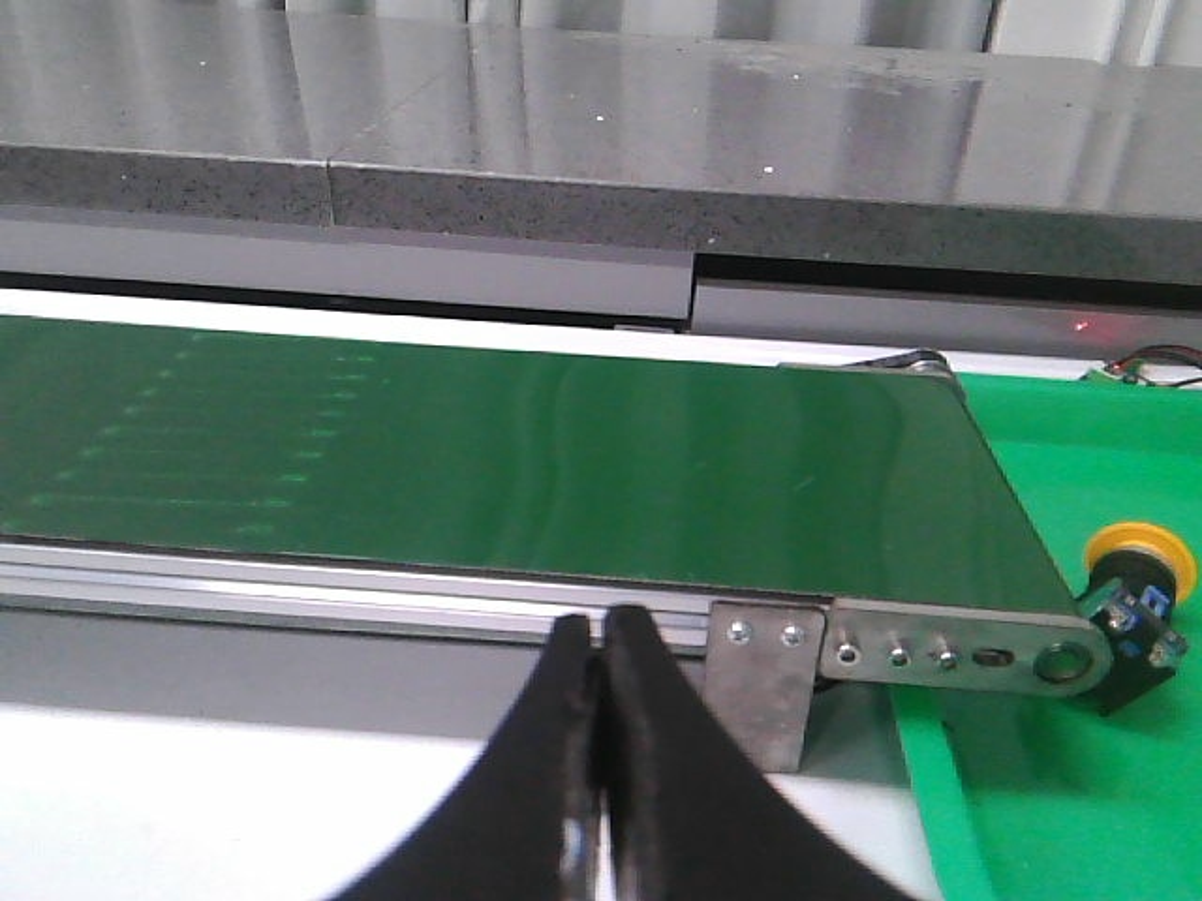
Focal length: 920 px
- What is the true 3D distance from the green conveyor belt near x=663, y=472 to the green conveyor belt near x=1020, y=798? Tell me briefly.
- They're about 15.2 centimetres apart.
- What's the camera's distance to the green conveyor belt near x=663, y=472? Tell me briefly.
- The camera is 32.4 centimetres from the green conveyor belt near x=663, y=472.
